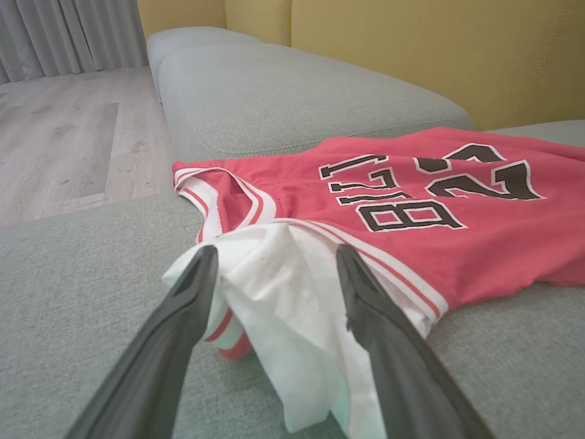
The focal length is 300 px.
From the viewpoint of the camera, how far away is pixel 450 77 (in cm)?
68.1

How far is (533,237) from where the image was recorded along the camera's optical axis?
17.8 centimetres

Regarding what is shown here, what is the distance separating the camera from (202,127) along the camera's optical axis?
0.512 m

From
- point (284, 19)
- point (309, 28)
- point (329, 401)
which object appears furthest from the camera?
point (284, 19)

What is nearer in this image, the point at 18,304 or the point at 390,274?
the point at 390,274

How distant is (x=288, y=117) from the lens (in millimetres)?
496

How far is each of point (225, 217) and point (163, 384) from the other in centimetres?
14.4

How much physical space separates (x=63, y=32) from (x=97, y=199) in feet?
8.545

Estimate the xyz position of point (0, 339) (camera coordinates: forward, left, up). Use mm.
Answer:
(140, 154, -63)

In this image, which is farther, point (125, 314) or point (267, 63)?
point (267, 63)

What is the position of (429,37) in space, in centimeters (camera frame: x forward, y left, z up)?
(71.0, -31.7, 42.1)

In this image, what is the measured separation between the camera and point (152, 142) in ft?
4.243

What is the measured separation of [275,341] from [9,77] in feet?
12.013

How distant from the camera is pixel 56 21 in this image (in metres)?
2.414

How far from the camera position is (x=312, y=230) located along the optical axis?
0.482ft

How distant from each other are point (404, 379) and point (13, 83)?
356.5 cm

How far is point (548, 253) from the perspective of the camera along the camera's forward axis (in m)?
0.168

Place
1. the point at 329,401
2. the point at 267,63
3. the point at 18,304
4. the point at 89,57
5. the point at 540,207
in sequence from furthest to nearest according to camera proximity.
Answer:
1. the point at 89,57
2. the point at 267,63
3. the point at 540,207
4. the point at 18,304
5. the point at 329,401

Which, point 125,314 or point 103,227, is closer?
point 125,314

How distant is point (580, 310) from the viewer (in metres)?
0.154

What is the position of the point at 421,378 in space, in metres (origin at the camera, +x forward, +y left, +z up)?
(0.061, -0.027, -0.033)

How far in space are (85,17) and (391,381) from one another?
354.0 centimetres

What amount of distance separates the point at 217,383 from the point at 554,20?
2.387 ft
